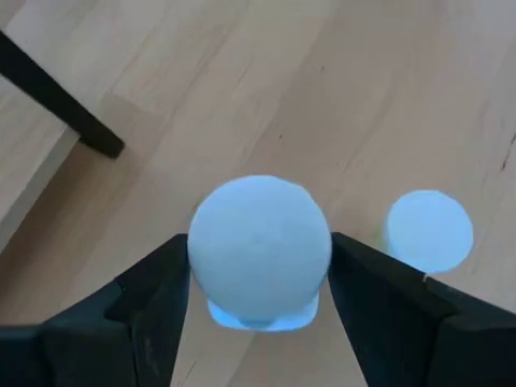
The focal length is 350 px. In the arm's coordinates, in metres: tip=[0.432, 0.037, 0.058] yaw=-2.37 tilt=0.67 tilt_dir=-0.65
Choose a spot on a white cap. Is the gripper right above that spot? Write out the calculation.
White cap: pixel (429, 227)
Where the gripper would land: (264, 250)
Gap right in the picture ~ 0.052 m
Gap up in the picture ~ 0.007 m
Picture right, in the arm's axes = (cos(yaw), sin(yaw)) = (cos(-2.37), sin(-2.37)) = (-0.717, -0.697)
Picture up, in the arm's axes = (-sin(yaw), cos(yaw)) = (0.697, -0.717)
Move = gap right * picture right + gap up * picture up = 0.052 * (-0.717, -0.697) + 0.007 * (0.697, -0.717) = (-0.032, -0.041) m
Goal = tip + move = (0.432, 0.037) + (-0.032, -0.041) = (0.400, -0.004) m
Length of the move = sqrt((-0.032)**2 + (-0.041)**2) = 0.052 m
Lined up (within 0.02 m)? 0.052 >= 0.02, so no
